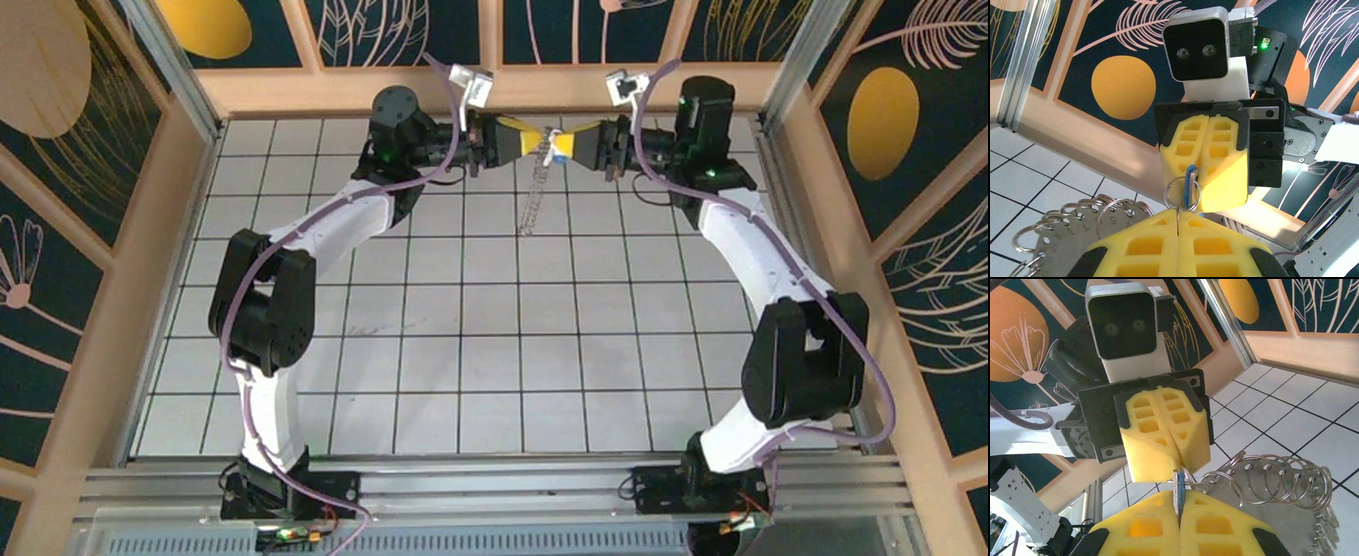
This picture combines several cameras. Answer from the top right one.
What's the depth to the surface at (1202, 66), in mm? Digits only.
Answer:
160
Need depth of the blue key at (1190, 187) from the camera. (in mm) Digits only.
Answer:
110
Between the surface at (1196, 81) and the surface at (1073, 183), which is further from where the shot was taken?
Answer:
surface at (1073, 183)
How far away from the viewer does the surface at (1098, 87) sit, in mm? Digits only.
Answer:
627
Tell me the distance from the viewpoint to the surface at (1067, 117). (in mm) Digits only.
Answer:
657
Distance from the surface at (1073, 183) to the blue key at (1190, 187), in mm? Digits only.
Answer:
506
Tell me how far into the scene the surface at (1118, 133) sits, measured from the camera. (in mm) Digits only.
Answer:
674
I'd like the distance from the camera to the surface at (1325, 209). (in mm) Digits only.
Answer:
746
